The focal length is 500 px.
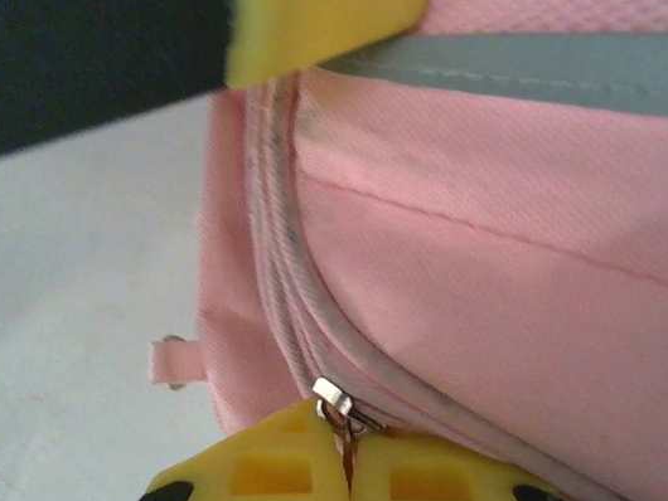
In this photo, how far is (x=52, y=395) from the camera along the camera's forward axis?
0.241m

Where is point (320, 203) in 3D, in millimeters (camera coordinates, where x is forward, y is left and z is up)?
(89, 2, 8)

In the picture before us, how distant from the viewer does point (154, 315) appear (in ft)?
0.719

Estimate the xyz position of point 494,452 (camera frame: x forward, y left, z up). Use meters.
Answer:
(0.072, -0.024, -0.030)

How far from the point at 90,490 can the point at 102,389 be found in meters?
0.049

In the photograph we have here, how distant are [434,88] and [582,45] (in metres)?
0.020

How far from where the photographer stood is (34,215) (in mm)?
243

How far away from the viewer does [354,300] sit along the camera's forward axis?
0.269 ft

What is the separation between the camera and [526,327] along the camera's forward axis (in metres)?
0.070

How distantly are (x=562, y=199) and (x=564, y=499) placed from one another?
0.135 feet

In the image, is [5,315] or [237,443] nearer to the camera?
[237,443]

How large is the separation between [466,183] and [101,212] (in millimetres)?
201

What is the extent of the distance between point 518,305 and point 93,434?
0.227 meters

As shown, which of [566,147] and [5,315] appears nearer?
[566,147]

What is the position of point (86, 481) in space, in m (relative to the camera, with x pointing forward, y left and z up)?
(0.234, 0.117, -0.109)

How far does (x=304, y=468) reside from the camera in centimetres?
7.0

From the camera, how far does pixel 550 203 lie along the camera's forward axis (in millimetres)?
66

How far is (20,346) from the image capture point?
0.812 ft

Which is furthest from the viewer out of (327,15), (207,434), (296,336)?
(207,434)

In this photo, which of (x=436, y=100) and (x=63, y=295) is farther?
(x=63, y=295)

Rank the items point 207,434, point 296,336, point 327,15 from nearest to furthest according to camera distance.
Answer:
1. point 327,15
2. point 296,336
3. point 207,434

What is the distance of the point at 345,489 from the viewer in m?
0.063

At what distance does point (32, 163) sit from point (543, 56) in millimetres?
251
